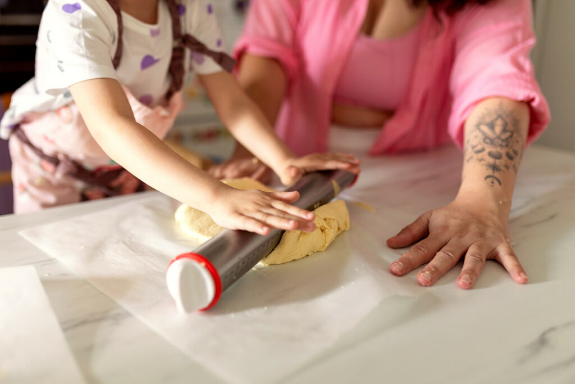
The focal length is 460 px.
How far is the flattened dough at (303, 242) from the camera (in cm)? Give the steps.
Edge pixels: (262, 264), (345, 202)
Physical span ≈ 12.4 cm
Apparent span = √((345 - 262)² + (264 - 202)²) = 104 px
Depth = focal length · physical span / apparent span = 460 · 12.4 / 104 = 54.8 cm
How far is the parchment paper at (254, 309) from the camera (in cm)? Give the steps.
Edge pixels: (21, 235), (388, 295)
Physical span ≈ 37.4 cm
Apparent span = √((388 - 21)² + (295 - 235)²) = 372 px
Depth = focal length · physical span / apparent span = 460 · 37.4 / 372 = 46.2 cm
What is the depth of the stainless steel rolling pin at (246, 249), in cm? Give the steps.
Edge pixels: (180, 310), (342, 170)
Physical span ≈ 19.6 cm
Apparent span = √((342 - 180)² + (310 - 170)²) = 214 px
Depth = focal length · physical span / apparent span = 460 · 19.6 / 214 = 42.1 cm
